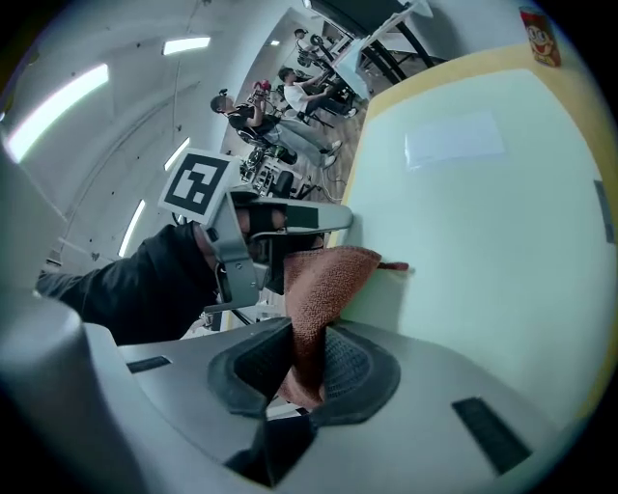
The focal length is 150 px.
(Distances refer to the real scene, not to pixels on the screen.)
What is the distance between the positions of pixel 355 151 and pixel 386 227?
176.6 cm

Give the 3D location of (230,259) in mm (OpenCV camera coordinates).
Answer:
(-68, 14, 119)

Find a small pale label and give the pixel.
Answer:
(454, 139)

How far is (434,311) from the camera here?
73mm

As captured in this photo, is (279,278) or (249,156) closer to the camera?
(279,278)

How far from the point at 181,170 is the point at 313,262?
0.146m

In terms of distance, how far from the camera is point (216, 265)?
131 mm

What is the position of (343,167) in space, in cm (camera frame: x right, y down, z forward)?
(42.7, -90.9, 159.6)

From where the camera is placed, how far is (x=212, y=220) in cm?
10.5

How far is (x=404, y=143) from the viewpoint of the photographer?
0.121 m

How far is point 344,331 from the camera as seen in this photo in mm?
77

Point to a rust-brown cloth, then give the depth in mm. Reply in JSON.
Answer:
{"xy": [323, 285], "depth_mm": 95}

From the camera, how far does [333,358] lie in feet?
0.243

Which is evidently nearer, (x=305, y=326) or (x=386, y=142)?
(x=305, y=326)

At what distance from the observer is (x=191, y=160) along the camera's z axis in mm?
103

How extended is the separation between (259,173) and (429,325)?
284.8 cm

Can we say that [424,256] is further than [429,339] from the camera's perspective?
Yes

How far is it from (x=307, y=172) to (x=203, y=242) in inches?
103.60

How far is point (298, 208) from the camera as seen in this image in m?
0.133
